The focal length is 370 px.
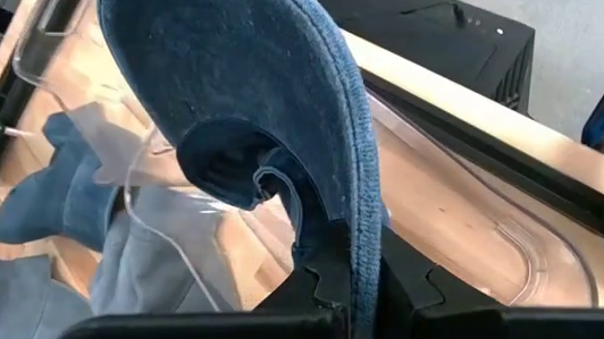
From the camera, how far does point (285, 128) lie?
148 millimetres

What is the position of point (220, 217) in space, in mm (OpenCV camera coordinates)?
(-77, 46, 357)

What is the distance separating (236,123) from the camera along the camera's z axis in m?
0.17

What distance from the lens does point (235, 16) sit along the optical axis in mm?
120

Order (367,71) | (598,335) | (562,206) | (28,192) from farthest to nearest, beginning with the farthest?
(28,192) > (367,71) > (562,206) > (598,335)

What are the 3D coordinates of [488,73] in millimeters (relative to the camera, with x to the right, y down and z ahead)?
(277, -143, 527)

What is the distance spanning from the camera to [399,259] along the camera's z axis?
3.00 inches

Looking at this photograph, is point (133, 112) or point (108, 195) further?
point (133, 112)

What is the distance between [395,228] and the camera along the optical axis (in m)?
0.27

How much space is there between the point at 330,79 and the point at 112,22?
10.1 centimetres

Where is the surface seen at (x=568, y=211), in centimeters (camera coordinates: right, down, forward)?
(16.4, 2.6, 21.5)

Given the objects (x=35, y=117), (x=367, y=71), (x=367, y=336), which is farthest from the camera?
(x=35, y=117)

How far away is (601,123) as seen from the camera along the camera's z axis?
0.22 m

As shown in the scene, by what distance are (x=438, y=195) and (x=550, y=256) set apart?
0.08 m

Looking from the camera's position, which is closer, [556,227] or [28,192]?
[556,227]

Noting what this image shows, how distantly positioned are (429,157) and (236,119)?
0.16 metres

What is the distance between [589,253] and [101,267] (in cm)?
42.0

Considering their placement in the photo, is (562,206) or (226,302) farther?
(226,302)

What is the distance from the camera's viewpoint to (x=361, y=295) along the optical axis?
75 millimetres

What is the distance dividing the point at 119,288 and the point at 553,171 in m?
0.35

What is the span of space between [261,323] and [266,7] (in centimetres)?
9.2

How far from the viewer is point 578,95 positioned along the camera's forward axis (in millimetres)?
887

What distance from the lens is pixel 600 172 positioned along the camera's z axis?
205 millimetres
